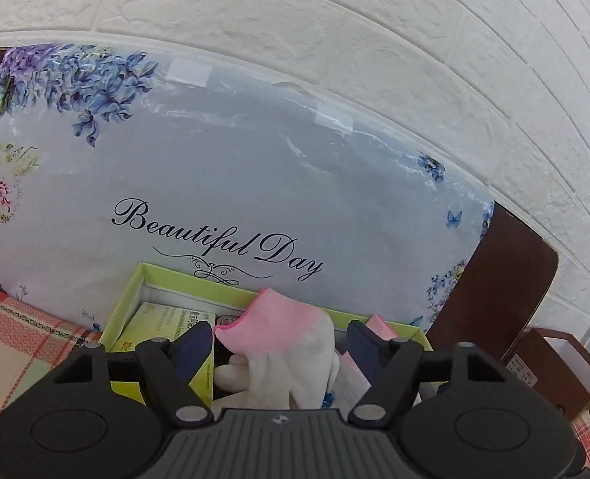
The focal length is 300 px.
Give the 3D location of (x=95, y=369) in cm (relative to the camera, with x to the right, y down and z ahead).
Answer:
(-5.8, 3.8, 6.8)

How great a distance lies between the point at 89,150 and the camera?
6.92 inches

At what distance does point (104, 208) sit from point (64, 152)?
5.6cm

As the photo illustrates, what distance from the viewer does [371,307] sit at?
271mm

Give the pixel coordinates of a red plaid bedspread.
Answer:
(8, 343)

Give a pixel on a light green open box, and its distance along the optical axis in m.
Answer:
[187,283], 0.230 m

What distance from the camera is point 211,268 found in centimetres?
23.2

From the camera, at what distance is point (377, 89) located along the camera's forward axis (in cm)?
21.4

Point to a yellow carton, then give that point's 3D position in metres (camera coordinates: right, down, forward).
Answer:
(162, 327), at (-0.095, 0.063, 0.197)

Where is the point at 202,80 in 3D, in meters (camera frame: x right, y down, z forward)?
(-0.060, -0.107, 0.175)

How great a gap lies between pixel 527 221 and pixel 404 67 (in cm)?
24.5

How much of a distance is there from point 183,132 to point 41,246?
0.168m

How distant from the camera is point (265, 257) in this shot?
0.767ft

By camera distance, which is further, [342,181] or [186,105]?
[342,181]

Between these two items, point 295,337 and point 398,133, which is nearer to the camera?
point 295,337

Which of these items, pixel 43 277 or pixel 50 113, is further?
pixel 43 277

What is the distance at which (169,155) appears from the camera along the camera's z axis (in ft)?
0.624

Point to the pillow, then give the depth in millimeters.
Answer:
(223, 181), 205 millimeters

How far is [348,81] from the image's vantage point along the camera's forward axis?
0.686 ft

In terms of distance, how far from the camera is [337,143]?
206mm

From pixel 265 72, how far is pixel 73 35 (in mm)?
170

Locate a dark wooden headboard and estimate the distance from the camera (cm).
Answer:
(507, 282), 29.6 cm
